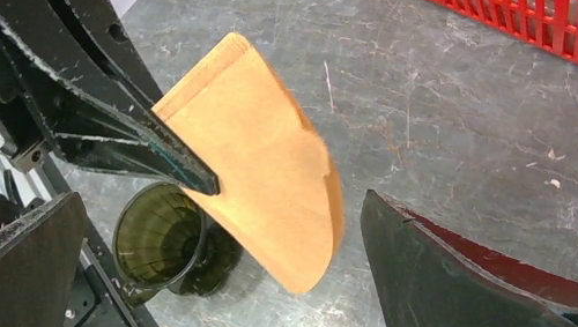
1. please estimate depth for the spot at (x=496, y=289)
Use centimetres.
It's roughly 8.2 cm from the lens.
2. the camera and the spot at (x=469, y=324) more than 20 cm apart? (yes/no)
no
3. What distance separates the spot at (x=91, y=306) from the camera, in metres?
I'd estimate 0.550 m.
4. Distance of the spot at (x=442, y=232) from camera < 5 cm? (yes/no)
no
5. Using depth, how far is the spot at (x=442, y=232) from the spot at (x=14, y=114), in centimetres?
roughly 19.5 cm
